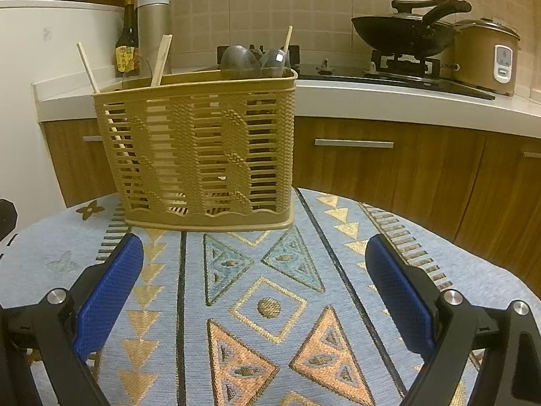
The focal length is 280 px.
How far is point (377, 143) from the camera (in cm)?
46.2
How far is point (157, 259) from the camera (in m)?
0.24
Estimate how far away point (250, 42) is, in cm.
98.0
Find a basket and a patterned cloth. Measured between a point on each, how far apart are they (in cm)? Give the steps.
Basket: at (200, 148), depth ≈ 24.1 cm
Patterned cloth: at (246, 344), depth ≈ 16.2 cm
Difference across the image ≈ 14.2 cm
Depth difference = 24.1 − 16.2 = 7.9 cm
Straight-line distance = √(difference across the image² + depth difference²) = √(14.2² + 7.9²) = 16.2 cm
